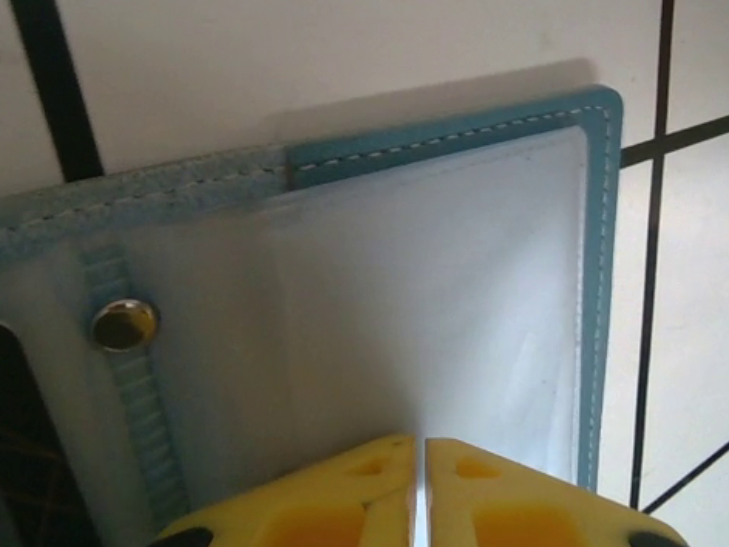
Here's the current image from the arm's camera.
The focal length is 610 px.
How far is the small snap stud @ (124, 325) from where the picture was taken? About 2.8 in.
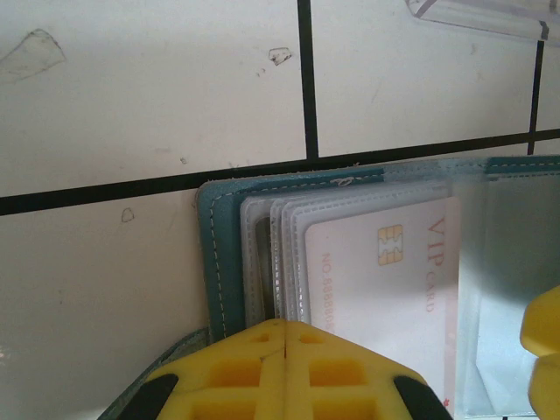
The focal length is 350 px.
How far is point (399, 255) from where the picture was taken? About 3.9 in.
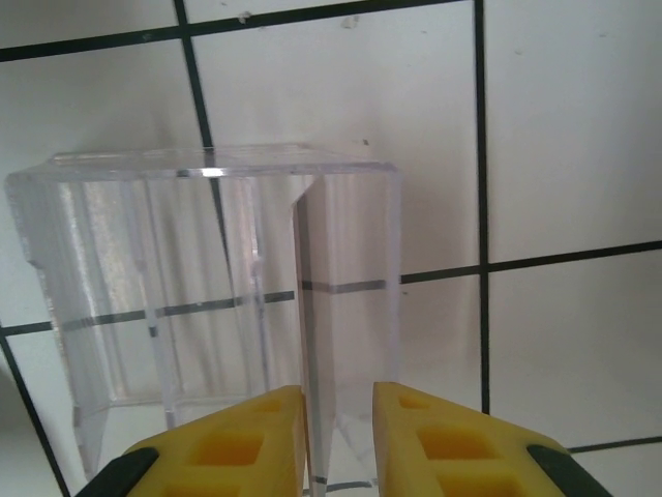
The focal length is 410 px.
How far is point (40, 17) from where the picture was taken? About 5.3 in.
